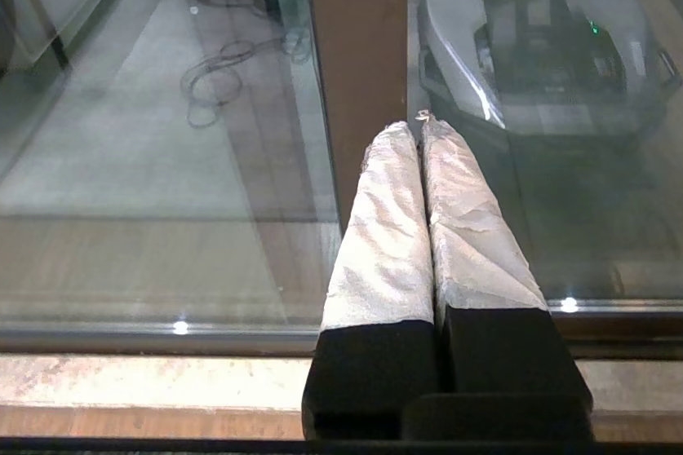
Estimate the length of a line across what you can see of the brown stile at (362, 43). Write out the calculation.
Actual size ≈ 8.2 cm
Edges: (315, 49), (407, 38)
Size in the image = √((407 − 315)² + (49 − 38)²) = 93 px
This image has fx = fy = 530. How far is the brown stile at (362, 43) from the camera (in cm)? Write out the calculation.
Depth = focal length × actual size / size in the image = 530 × 8.2 / 93 = 46.7 cm
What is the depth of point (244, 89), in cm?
55.9
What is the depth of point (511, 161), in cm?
66.9
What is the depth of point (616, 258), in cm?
83.6
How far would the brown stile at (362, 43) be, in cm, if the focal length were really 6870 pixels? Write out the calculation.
Depth = focal length × actual size / size in the image = 6870 × 8.2 / 93 = 605.7 cm
